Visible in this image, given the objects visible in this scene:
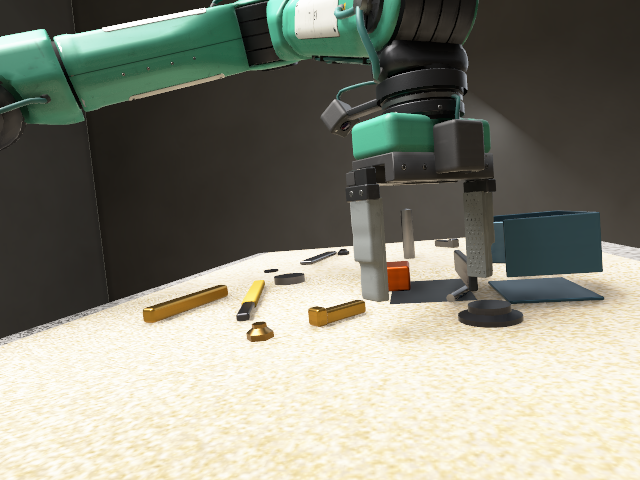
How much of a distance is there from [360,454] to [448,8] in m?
0.30

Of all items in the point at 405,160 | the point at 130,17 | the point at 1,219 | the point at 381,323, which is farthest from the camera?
the point at 130,17

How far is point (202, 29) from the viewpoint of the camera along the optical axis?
1.911ft

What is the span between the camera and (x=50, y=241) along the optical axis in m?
2.52

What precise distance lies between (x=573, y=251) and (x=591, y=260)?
16 mm

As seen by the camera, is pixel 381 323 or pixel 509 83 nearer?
pixel 381 323

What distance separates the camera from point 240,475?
16.3 centimetres

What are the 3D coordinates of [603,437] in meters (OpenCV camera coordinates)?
(0.109, 0.076, 0.166)

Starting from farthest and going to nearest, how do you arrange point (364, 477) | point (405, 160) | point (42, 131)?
point (42, 131) → point (405, 160) → point (364, 477)

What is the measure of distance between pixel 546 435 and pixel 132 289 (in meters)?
3.07

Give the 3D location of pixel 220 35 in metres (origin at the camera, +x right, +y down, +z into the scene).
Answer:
(-0.138, -0.283, 0.600)

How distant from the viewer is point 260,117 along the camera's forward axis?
2.65 meters

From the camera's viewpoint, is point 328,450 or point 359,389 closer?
point 328,450

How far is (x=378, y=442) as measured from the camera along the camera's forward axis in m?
0.18

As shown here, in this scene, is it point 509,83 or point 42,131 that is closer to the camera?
point 509,83

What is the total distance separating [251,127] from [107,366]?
2.49 metres

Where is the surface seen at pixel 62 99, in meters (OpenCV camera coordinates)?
(-0.318, -0.173, 0.534)

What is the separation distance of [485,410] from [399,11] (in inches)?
10.34

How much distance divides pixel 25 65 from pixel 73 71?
4.9cm

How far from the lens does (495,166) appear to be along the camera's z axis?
7.889 feet

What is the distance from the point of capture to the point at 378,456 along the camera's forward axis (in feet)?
0.55

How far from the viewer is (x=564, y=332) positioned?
0.29 meters

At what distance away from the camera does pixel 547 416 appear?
0.18 meters
